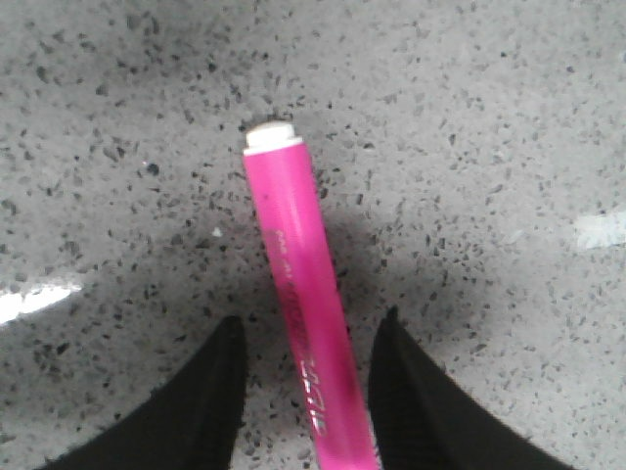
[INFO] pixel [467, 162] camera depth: 14.7 centimetres
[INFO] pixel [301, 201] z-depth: 11.9 centimetres
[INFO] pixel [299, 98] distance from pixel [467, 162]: 5.5 centimetres
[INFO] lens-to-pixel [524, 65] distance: 14.9 centimetres
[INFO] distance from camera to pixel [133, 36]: 11.8 centimetres
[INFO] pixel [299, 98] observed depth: 13.1 centimetres
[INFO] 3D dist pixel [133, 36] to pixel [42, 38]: 2.0 centimetres
